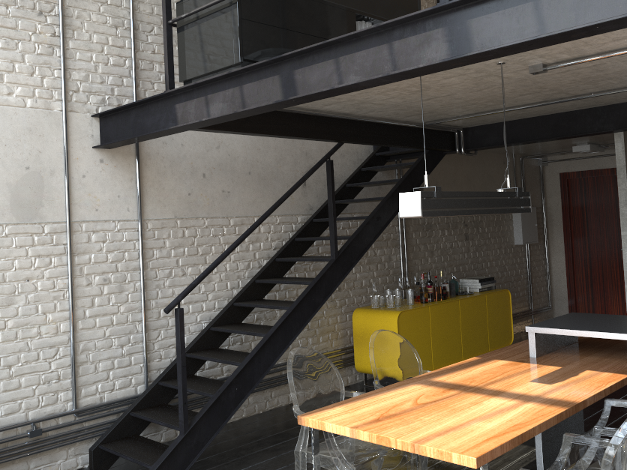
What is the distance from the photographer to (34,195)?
446cm

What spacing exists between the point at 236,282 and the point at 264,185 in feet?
3.01

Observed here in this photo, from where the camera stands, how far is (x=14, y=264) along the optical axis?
4360mm

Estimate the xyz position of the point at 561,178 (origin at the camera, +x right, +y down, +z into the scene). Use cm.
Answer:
(367, -85, 992)

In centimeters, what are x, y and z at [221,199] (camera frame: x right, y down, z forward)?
(-78, -30, 562)

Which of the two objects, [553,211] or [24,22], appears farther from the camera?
[553,211]

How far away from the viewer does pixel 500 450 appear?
2.62m

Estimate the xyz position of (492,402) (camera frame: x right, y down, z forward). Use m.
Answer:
(0.85, 0.79, 3.22)

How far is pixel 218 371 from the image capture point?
18.2 feet

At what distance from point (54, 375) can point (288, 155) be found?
2832 millimetres

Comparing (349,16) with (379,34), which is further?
(349,16)

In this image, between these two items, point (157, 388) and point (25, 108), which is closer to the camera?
point (25, 108)

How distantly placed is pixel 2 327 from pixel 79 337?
0.55 meters

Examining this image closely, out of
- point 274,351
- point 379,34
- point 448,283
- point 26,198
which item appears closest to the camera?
point 379,34

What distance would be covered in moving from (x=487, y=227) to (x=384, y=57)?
20.3 feet

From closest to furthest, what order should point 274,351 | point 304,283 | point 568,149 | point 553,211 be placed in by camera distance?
1. point 274,351
2. point 304,283
3. point 568,149
4. point 553,211

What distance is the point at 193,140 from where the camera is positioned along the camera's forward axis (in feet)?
17.8

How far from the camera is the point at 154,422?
4490mm

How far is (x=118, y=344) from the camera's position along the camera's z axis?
4.89 m

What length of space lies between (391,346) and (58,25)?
3193 millimetres

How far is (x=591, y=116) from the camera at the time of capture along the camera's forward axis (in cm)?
553

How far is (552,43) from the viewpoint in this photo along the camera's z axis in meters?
2.51

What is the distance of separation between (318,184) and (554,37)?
417cm
